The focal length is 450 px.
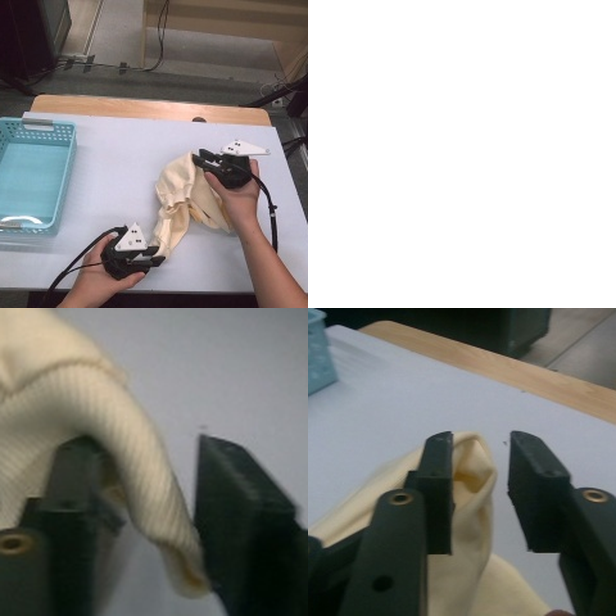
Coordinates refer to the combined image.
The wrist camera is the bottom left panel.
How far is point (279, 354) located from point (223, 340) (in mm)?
26

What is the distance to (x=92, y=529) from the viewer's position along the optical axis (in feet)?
0.26

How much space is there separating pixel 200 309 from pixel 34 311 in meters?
0.12

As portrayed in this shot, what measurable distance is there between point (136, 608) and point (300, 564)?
66 mm

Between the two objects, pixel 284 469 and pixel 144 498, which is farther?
pixel 284 469

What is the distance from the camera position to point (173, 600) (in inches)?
5.14

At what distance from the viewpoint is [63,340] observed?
0.10 meters

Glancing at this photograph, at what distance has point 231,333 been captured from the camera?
0.21 m

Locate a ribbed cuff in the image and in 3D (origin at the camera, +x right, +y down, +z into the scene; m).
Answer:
[117, 442], at (-0.008, -0.004, 0.096)

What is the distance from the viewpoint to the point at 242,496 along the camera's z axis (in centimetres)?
8.2

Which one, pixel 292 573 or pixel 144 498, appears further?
pixel 144 498

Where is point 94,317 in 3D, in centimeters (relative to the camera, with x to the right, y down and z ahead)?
(-2.5, -6.1, 18.9)

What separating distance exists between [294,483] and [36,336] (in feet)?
0.36

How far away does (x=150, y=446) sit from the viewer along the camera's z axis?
3.84 inches

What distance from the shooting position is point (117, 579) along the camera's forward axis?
13.0 cm

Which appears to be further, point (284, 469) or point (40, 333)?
point (284, 469)

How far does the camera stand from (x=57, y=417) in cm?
9.8

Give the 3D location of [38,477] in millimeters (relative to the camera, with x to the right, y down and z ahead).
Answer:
(-27, 4, 105)
